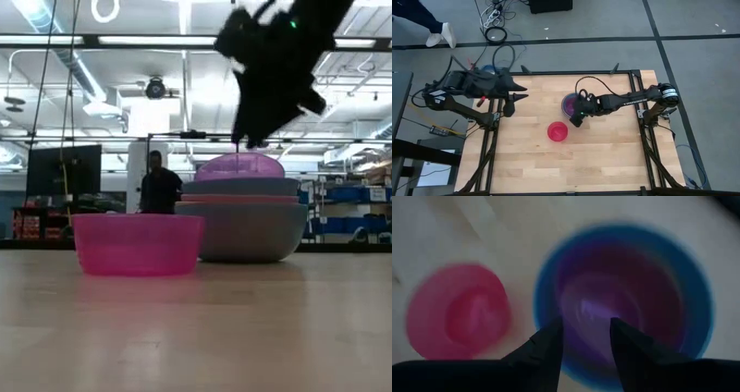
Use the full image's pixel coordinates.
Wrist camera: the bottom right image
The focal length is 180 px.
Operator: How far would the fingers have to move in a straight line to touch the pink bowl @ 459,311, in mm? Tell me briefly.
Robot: That's about 208mm.
